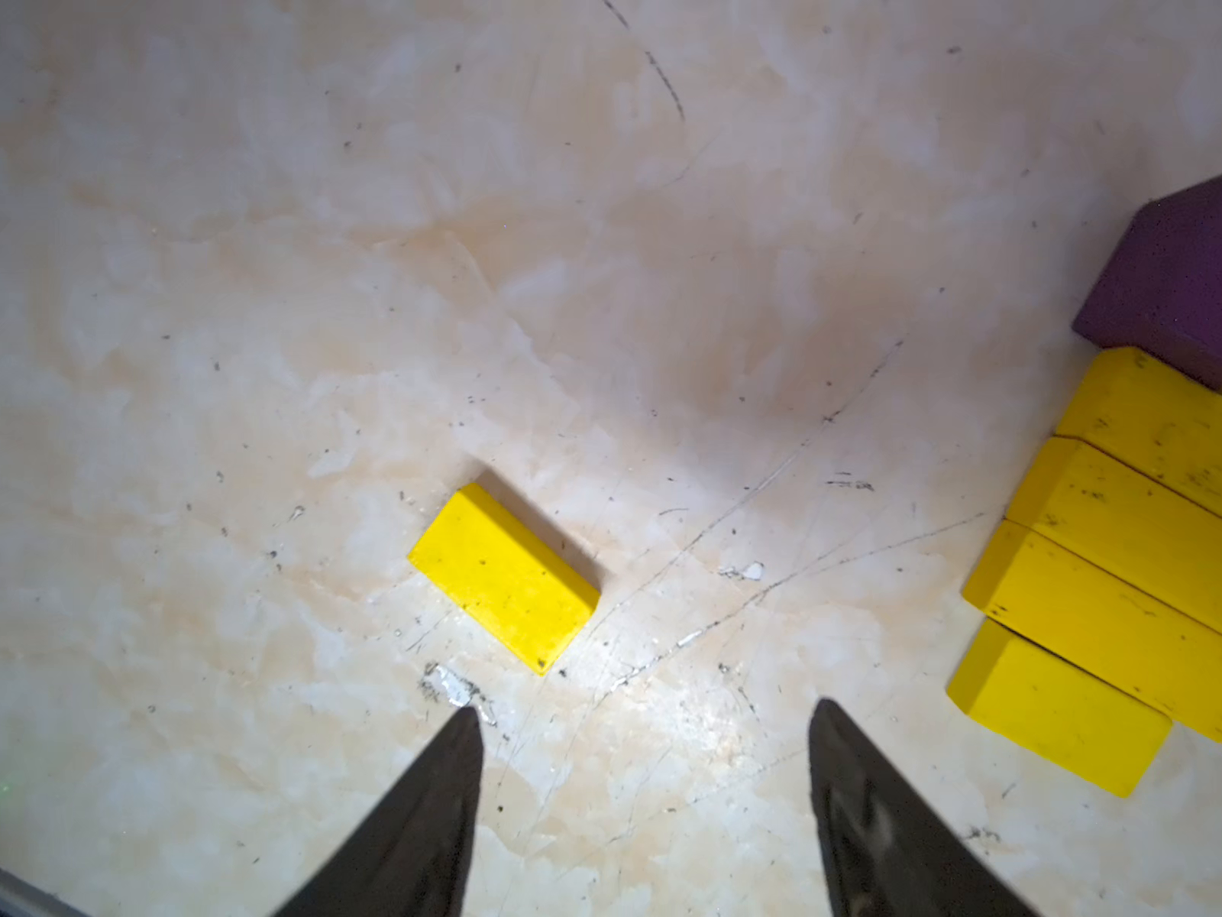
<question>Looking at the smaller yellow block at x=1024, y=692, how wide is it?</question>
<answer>0.031 metres.</answer>
